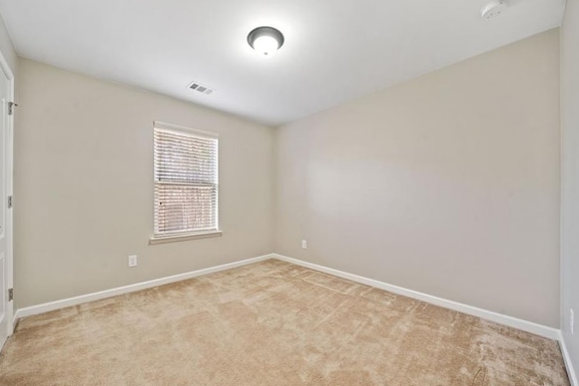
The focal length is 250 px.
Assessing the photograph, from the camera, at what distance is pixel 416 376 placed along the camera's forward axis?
65.0 inches

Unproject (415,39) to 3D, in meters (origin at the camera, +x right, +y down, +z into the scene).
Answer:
(1.06, -1.30, 2.19)

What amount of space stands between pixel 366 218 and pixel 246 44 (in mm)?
2360

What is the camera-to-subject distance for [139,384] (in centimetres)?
150

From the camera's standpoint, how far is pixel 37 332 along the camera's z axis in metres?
1.99

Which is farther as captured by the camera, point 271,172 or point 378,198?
point 271,172

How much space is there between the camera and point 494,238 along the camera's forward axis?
7.77 feet

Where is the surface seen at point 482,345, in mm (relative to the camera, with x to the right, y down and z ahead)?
(1449, 1148, 1996)

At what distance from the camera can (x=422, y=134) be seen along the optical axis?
2.81 meters

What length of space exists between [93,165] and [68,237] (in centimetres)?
76

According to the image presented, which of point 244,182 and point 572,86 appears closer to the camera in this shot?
point 572,86

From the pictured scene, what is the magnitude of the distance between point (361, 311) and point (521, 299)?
4.33 ft

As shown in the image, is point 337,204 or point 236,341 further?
point 337,204

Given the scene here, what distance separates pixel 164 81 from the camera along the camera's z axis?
2769mm

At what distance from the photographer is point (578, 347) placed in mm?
1527

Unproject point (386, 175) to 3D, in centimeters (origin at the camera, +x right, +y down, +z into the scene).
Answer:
(115, -21, 309)

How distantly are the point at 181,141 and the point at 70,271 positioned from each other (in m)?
1.88

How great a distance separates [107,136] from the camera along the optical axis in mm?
2698

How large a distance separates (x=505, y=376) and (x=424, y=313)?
0.83 meters

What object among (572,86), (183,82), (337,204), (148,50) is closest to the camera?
(572,86)

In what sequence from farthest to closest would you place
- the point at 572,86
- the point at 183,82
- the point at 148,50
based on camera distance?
the point at 183,82 > the point at 148,50 > the point at 572,86

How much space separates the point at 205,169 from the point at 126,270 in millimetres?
1598

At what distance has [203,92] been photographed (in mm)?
3078
